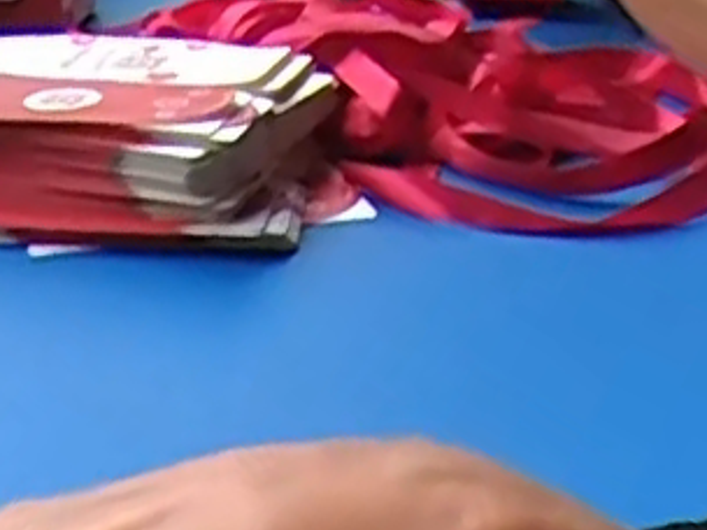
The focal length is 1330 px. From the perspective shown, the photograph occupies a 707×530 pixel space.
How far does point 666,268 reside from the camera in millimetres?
600

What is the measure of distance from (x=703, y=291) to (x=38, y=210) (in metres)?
0.299

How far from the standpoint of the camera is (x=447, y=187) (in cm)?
66.7

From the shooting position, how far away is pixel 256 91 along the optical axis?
2.148 feet

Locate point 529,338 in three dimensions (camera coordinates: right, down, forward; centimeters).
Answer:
(8.0, 3.3, 61.4)

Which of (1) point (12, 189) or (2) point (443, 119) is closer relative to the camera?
(1) point (12, 189)

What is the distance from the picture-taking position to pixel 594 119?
2.304 feet

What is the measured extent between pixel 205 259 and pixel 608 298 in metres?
0.181

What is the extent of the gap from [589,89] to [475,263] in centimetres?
16.4

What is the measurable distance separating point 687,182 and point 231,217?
223 millimetres

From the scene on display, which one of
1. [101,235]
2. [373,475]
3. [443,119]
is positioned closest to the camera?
[373,475]

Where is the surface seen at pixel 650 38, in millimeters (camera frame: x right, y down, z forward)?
(175, -134, 804)

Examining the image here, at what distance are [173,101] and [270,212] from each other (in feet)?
0.235

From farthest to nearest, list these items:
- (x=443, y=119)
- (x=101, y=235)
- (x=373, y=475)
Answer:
(x=443, y=119) > (x=101, y=235) > (x=373, y=475)

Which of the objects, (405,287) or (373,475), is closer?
(373,475)

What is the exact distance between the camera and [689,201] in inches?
25.55

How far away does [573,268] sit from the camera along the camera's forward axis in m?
0.611

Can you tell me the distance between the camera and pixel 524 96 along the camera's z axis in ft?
2.406

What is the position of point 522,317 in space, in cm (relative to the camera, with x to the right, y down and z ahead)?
(7.6, 2.4, 61.1)

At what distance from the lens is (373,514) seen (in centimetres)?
17.2

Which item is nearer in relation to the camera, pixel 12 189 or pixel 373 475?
pixel 373 475

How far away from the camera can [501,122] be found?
2.324 ft

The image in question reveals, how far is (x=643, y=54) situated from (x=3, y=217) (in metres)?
0.411
